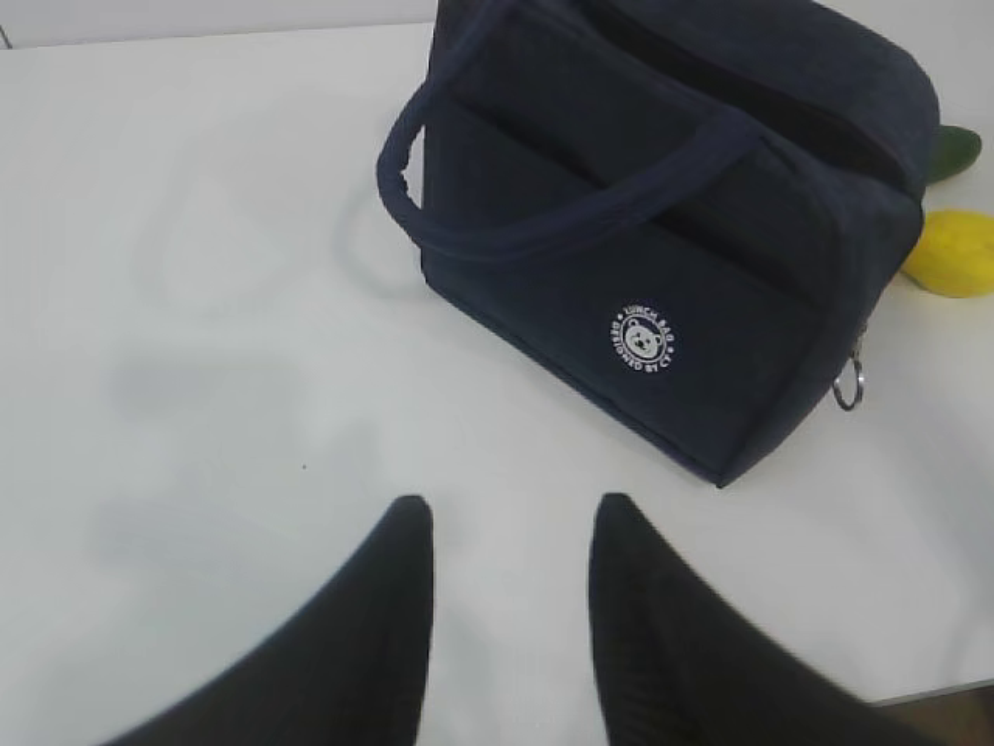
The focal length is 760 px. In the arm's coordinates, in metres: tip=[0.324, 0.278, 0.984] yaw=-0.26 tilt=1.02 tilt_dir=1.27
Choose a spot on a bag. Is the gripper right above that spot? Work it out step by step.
Bag: pixel (668, 233)
Going straight down, the gripper lands: below the image
Offset right in the image: about 0.077 m
Offset up in the image: about 0.195 m
Image right, in the arm's axes = (cos(yaw), sin(yaw)) = (cos(-0.26), sin(-0.26)) = (0.966, -0.257)
Image up, in the arm's axes = (-sin(yaw), cos(yaw)) = (0.257, 0.966)
Move = offset right * image right + offset up * image up = 0.077 * (0.966, -0.257) + 0.195 * (0.257, 0.966) = (0.124, 0.169) m
Goal = tip + move = (0.324, 0.278) + (0.124, 0.169) = (0.448, 0.447) m
Distance to move = sqrt(0.124^2 + 0.169^2) = 0.210 m
Lined up (within 0.02 m)? 0.210 >= 0.02, so no
